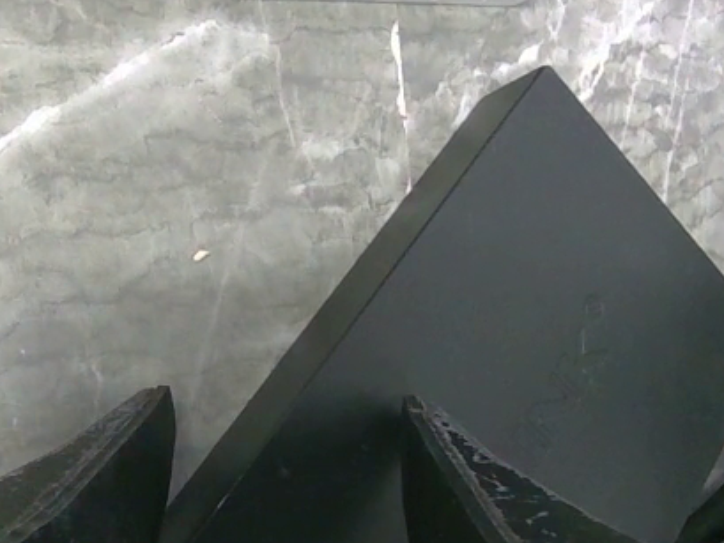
(1) What's the distance from my viewpoint to the spot at pixel column 388, row 110, in centimetres? Tell me briefly.
Solution: I'd estimate 18.9 cm.
(2) Tell me the distance between the spot at pixel column 399, row 349 and the spot at pixel column 459, row 290. Measure in centimetres. Tell me briefly.
Solution: They're about 1.9 cm apart.
(3) Please determine whether the spot at pixel column 25, row 497 is closer to the camera than the spot at pixel column 459, row 290.
Solution: Yep
